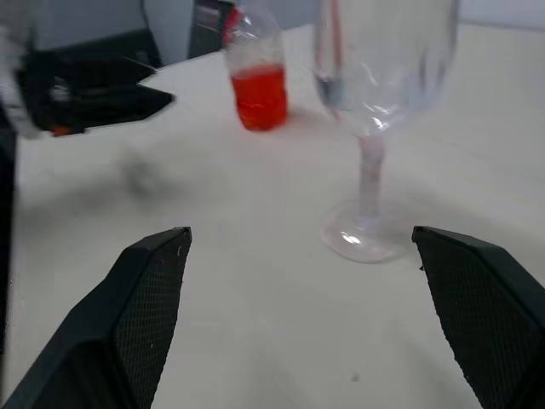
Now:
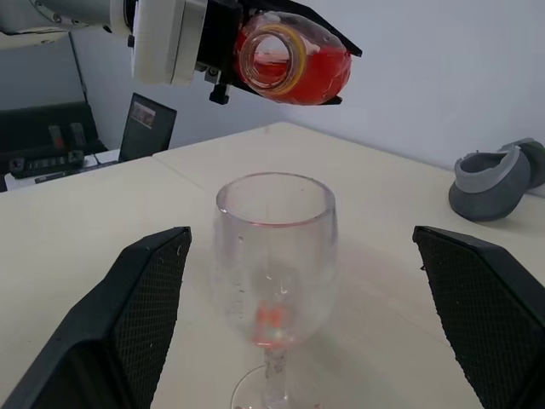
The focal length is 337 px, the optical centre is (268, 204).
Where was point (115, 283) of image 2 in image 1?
on the gripper
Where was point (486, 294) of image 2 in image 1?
on the gripper
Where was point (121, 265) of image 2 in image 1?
on the gripper
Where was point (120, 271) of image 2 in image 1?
on the gripper
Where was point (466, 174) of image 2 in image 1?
out of view
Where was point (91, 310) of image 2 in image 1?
on the gripper
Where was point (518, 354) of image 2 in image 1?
on the gripper
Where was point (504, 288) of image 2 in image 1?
on the gripper
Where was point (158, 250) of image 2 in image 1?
on the gripper
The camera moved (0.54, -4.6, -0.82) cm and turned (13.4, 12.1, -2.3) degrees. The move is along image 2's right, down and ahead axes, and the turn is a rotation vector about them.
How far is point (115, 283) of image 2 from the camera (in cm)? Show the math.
Same point in image 1: it moves with the camera, so can't triangulate
Estimated depth ≈ 6.5 cm
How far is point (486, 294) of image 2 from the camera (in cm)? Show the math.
Same point in image 1: it moves with the camera, so can't triangulate
Estimated depth ≈ 7.0 cm
